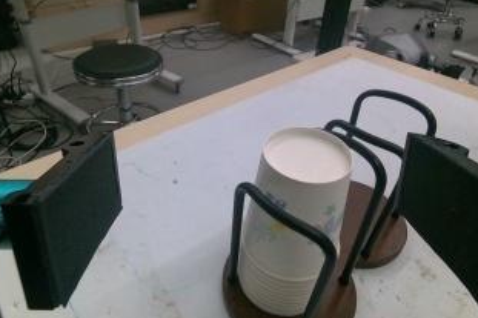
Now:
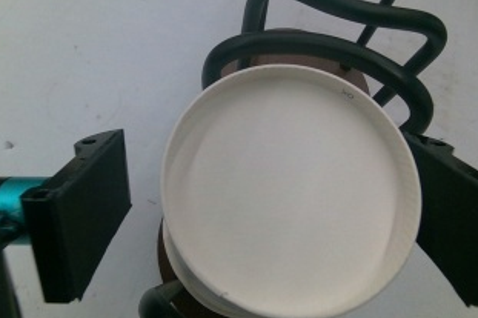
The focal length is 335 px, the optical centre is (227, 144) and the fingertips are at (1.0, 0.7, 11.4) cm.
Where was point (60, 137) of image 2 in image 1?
[201, 189]
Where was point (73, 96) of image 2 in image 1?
[218, 173]
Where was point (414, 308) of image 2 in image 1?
out of view
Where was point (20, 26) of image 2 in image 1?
[207, 135]
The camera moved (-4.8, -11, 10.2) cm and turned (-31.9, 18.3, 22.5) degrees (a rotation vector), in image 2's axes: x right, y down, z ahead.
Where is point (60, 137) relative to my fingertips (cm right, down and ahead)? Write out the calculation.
In image 1: (201, 189)
Lens distortion: small
Corrected for the turn = (201, 189) rotated by (31.9, -18.3, -22.5) degrees = (62, 25)
Parallax in y = 25 − 137 = -112 px
Pixels from centre = 25 − 144 = -119 px
Depth = (focal length × move down − pixels from centre × move ahead) ÷ parallax = (335 × (-11) − (-119) × 10.2) ÷ (-112) = (-3685 − (-1213.8)) ÷ (-112) = -2471.2 ÷ (-112) = 22.1 cm
Right of the camera = (x − centre x) × depth ÷ focal length = (60 − 227) × 22.1 ÷ 335 = -11.0 cm
Down from the camera = (y − centre y) × depth ÷ focal length = (137 − 144) × 22.1 ÷ 335 = -0.5 cm
Offset = (right, down, depth) − fingertips = (-11.0, -0.5, 22.1) − (1.0, 0.7, 11.4) = (-12.0, -1.2, 10.7) cm
Would the fingertips close on that exact spot? no
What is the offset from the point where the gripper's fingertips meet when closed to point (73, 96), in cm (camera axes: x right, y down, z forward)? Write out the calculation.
In image 1: (218, 173)
Lens distortion: small
Corrected for the turn = (218, 173) rotated by (31.9, -18.3, -22.5) degrees = (71, -1)
Parallax in y = -1 − 96 = -97 px
Pixels from centre = -1 − 144 = -145 px
Depth = (focal length × move down − pixels from centre × move ahead) ÷ parallax = (335 × (-11) − (-145) × 10.2) ÷ (-97) = (-3685 − (-1479)) ÷ (-97) = -2206 ÷ (-97) = 22.7 cm
Right of the camera ≈ -10.6 cm
Down from the camera ≈ -3.3 cm
Offset = (right, down, depth) − fingertips = (-10.6, -3.3, 22.7) − (1.0, 0.7, 11.4) = (-11.6, -4.0, 11.3) cm
Would the fingertips close on that exact spot? no
